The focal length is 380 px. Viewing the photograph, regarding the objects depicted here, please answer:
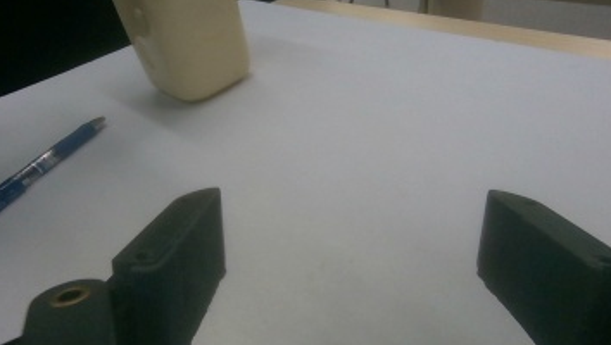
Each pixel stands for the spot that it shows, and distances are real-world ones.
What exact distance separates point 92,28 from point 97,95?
1.280 feet

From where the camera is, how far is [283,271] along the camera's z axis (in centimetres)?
19.6

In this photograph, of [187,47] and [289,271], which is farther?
[187,47]

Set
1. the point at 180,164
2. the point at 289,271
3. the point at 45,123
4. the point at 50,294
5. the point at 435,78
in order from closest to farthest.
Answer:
the point at 50,294 → the point at 289,271 → the point at 180,164 → the point at 435,78 → the point at 45,123

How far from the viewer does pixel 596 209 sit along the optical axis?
0.197 m

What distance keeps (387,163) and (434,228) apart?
6.2cm

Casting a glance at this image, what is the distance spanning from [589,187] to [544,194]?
26 mm

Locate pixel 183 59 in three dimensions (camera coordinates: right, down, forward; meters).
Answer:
(-0.102, -0.095, 0.321)

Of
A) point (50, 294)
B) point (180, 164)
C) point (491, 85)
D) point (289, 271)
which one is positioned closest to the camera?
point (50, 294)

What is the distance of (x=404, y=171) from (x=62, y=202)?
23.6cm

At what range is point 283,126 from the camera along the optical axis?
301mm

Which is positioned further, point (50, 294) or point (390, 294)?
point (390, 294)

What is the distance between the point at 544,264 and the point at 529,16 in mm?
2505

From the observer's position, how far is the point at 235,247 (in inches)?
8.38

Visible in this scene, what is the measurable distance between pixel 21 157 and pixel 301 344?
294 mm

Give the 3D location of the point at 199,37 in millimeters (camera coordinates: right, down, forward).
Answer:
(-88, -113, 319)

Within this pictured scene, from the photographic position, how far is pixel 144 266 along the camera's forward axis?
6.6cm

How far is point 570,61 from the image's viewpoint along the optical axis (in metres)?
0.321

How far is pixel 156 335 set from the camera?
0.223 feet

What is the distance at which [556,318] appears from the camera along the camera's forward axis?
72 mm

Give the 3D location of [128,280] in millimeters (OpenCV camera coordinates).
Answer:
(-31, 19, 65)

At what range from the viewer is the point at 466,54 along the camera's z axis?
0.356 m

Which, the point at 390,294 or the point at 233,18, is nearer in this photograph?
the point at 390,294
